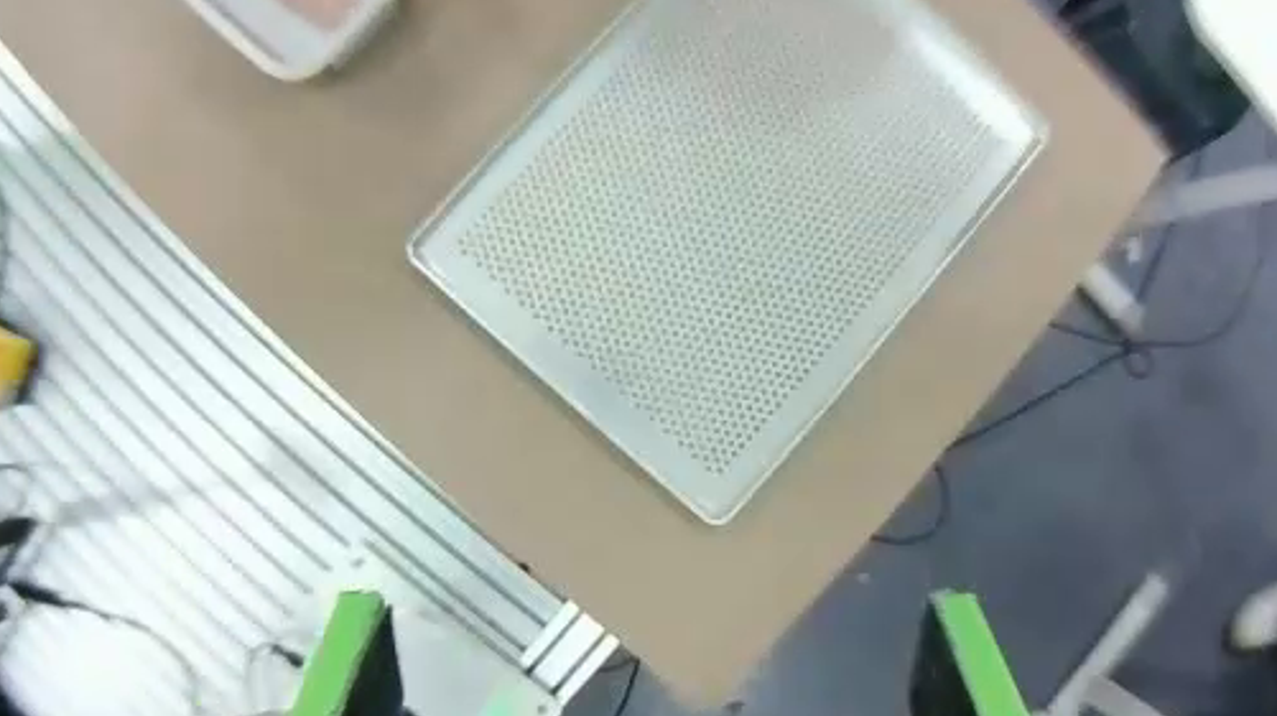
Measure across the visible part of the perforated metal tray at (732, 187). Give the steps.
Physical size: about 30.6 cm
Opposite edges: (583, 55), (889, 332)
Apparent size = sqrt((889 - 583)^2 + (332 - 55)^2) = 413 px
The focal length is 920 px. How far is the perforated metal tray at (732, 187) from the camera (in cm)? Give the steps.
Distance from the camera = focal length * physical size / apparent size = 920 * 30.6 / 413 = 68.2 cm
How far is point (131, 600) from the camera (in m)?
0.774
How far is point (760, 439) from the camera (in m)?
0.669
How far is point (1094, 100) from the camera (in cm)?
68.6
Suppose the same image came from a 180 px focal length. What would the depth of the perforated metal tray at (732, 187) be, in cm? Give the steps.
Distance from the camera = focal length * physical size / apparent size = 180 * 30.6 / 413 = 13.3 cm
